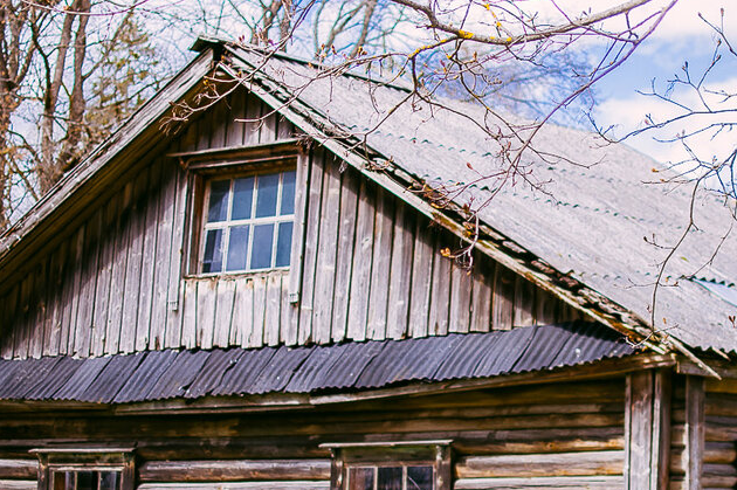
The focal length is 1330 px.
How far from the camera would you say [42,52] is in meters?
26.5

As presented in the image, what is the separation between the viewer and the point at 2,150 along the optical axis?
24.4 m

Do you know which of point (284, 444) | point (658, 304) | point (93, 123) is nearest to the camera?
point (658, 304)

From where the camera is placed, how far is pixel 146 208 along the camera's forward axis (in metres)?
13.7

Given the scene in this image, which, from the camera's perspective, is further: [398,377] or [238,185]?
[238,185]

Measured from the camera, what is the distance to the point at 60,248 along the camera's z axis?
46.8 ft

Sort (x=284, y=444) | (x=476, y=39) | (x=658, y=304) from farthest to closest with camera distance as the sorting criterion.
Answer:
(x=284, y=444), (x=658, y=304), (x=476, y=39)

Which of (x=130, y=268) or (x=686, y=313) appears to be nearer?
(x=686, y=313)

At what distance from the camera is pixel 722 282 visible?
40.2 ft

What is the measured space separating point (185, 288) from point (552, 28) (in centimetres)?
755

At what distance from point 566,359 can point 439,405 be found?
71.0 inches

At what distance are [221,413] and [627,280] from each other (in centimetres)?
416

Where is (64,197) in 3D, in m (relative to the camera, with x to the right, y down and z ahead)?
(-2.97, -0.46, 13.49)

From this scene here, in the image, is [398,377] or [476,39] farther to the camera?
[398,377]

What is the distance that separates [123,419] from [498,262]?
14.9 ft

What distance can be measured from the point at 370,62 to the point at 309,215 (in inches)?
222

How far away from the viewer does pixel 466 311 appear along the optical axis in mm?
11077

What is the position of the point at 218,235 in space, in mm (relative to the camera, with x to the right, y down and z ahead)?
(-1476, -86, 13377)

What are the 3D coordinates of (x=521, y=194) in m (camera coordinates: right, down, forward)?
(1.45, -0.48, 12.63)

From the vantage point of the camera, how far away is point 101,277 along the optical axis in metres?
13.9

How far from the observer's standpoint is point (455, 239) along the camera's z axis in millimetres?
11263

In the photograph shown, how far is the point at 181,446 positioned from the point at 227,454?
22.6 inches

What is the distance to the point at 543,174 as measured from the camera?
1432 cm
